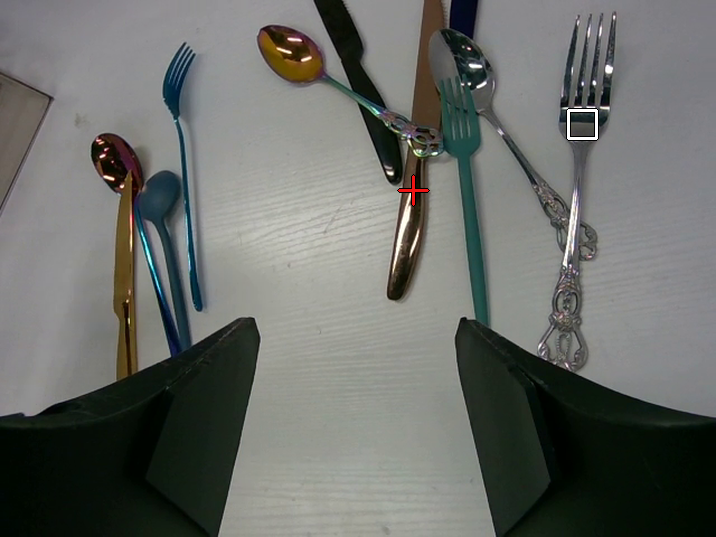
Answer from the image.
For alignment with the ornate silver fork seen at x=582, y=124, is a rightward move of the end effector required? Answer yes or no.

Yes.

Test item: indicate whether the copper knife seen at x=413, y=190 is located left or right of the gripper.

Right.

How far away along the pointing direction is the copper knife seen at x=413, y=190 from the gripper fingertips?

Approximately 0.138 metres.

